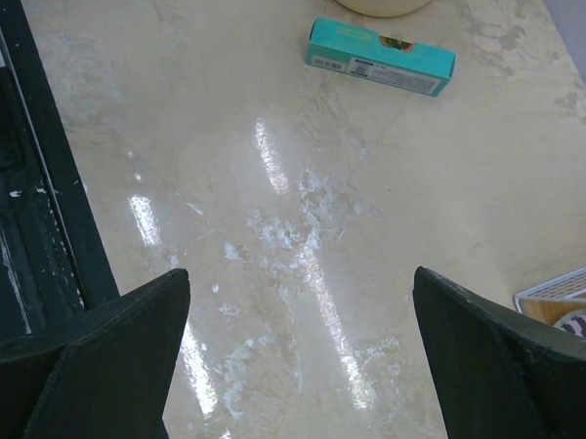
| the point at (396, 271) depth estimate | 48.6 cm |
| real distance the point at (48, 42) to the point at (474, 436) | 62.3 cm |
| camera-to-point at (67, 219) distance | 47.2 cm |
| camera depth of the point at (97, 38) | 51.5 cm |
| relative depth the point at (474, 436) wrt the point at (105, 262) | -37.4 cm |
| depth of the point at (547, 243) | 50.5 cm |
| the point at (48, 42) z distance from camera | 51.0 cm |
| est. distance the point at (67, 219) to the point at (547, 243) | 62.1 cm |
